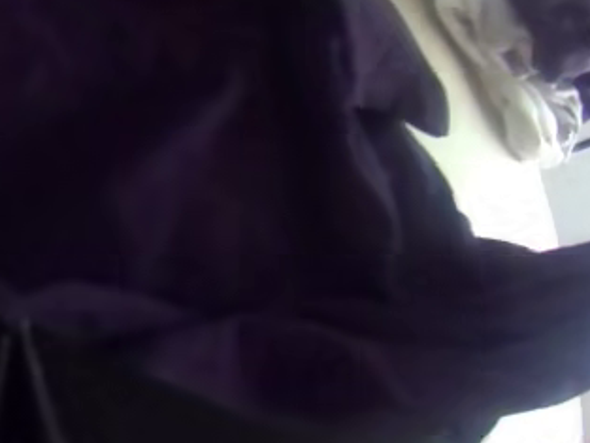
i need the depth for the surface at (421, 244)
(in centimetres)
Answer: The depth is 42.5cm.
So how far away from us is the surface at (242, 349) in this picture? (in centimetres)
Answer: Close to 28.0cm.
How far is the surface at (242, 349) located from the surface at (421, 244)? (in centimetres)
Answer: Estimated: 18.3cm.
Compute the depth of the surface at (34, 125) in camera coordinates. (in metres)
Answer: About 0.233m from the camera.
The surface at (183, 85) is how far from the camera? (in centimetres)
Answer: Approximately 28.9cm.
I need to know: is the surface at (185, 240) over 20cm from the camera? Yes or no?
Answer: Yes.
